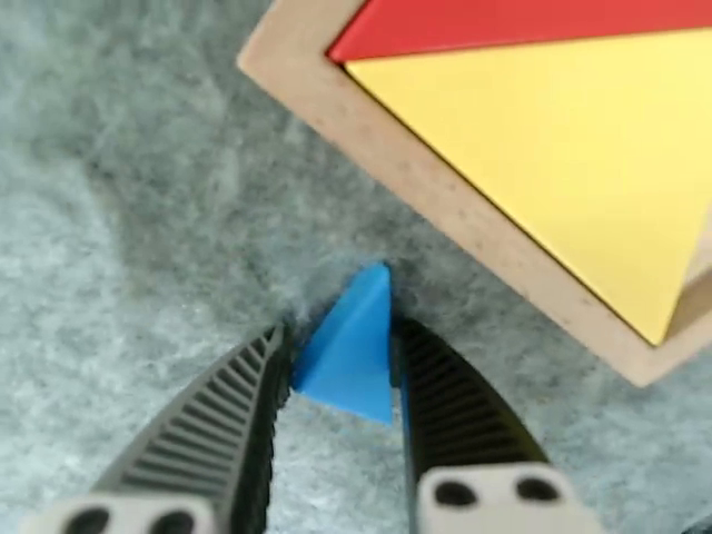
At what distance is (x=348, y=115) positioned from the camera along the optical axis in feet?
0.275

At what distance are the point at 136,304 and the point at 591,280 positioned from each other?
99mm

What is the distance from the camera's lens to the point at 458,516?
0.225 ft

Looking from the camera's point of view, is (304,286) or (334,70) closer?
(334,70)

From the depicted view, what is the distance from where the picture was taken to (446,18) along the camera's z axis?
2.97 inches

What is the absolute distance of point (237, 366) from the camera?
0.106 meters

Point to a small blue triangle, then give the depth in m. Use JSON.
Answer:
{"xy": [350, 348], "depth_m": 0.113}

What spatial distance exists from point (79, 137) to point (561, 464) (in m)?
0.156

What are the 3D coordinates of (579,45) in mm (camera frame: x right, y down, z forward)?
(36, -34, 79)

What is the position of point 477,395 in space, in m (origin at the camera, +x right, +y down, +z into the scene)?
(0.025, 0.025, 0.096)

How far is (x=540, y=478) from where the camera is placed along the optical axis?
75 millimetres

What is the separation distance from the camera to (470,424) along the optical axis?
0.090 m

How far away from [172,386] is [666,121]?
0.394 feet

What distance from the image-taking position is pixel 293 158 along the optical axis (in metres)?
0.097

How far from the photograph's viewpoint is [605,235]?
100 millimetres

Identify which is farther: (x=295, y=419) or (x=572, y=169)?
(x=295, y=419)
